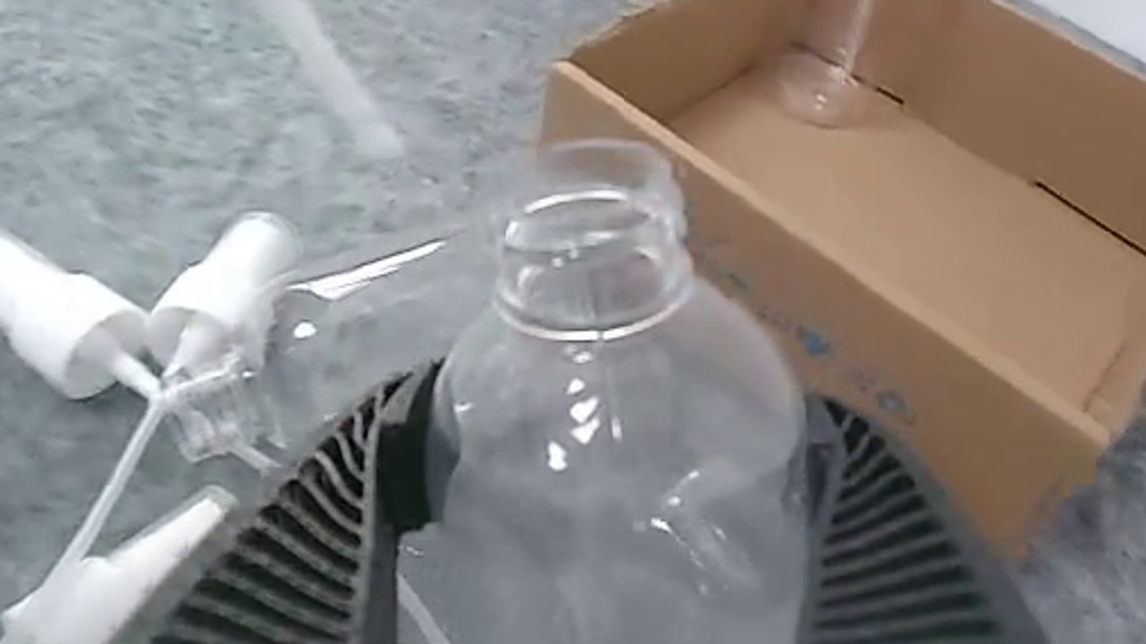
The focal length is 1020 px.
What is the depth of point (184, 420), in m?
0.23
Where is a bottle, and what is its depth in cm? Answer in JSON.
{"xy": [616, 450], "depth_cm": 10.8}
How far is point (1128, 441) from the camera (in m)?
0.28
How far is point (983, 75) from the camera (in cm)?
34.8
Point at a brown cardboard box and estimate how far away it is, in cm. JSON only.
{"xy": [974, 264], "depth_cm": 31.9}
